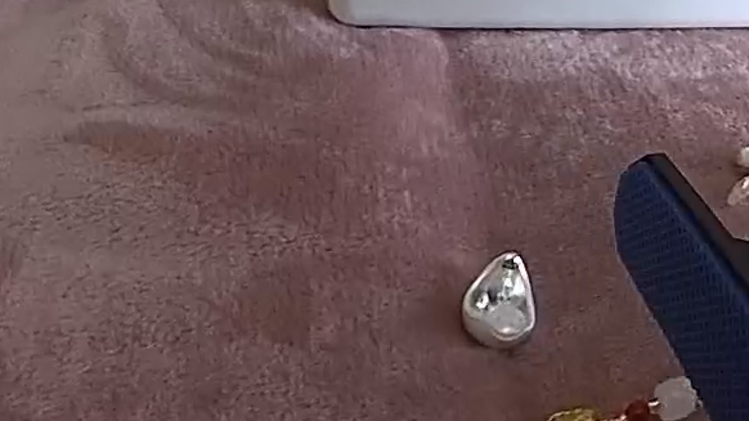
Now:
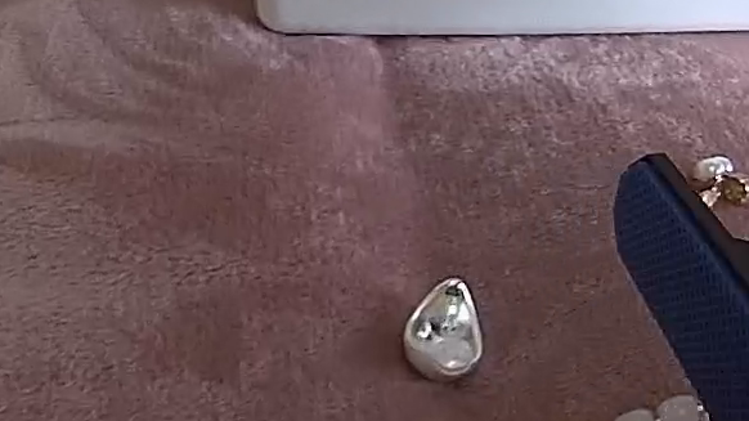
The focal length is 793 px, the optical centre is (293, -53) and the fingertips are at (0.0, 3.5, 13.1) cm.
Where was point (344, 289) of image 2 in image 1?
[408, 261]
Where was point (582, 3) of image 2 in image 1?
out of view
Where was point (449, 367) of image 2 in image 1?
[504, 333]
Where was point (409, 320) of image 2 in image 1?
[467, 290]
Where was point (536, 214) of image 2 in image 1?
[588, 195]
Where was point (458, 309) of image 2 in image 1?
[514, 282]
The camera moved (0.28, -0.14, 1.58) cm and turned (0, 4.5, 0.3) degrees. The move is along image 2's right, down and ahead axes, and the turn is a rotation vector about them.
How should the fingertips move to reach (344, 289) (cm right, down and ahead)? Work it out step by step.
Same point in image 1: (408, 261)
Lens distortion: noticeable, but triangulation still works here
Without the rotation = (408, 261) rotated by (0, -4.5, -0.3) degrees = (347, 258)
Shift in y = 258 - 289 = -31 px
Pixels from centre = 258 - (-53) = 311 px
Depth = (focal length * move down - pixels from centre * move ahead) / shift = (793 * (-0.14) - 311 * 1.58) / (-31) = (-111.02 - 491.38) / (-31) = -602.4 / (-31) = 19.4 cm
Right of the camera ~ 1.3 cm
Down from the camera ~ 9.0 cm
From the fingertips = (right, down, depth) - fingertips = (1.3, 9.0, 19.4) - (0.0, 3.5, 13.1) = (1.3, 5.5, 6.3) cm
Between the fingers? no
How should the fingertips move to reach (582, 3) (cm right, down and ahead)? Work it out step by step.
Same point in image 1: out of view, so can't triangulate
Estimated depth ~ 27.7 cm
Right of the camera ~ 10.6 cm
Down from the camera ~ 2.0 cm
From the fingertips = (right, down, depth) - fingertips = (10.6, 2.0, 27.7) - (0.0, 3.5, 13.1) = (10.6, -1.5, 14.6) cm
Between the fingers? no
